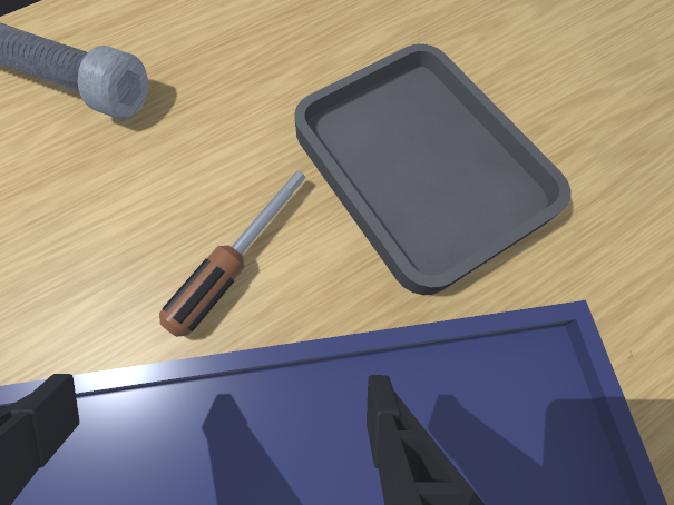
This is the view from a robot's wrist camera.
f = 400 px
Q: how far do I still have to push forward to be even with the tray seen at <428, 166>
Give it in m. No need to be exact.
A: About 0.10 meters
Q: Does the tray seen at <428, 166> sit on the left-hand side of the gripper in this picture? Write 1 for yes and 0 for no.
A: 0
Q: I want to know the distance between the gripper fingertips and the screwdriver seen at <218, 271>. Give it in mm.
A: About 61 millimeters
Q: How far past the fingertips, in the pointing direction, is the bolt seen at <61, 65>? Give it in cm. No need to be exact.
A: About 11 centimeters
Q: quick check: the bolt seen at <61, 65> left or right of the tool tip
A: Left
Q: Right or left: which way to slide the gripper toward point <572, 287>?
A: Right
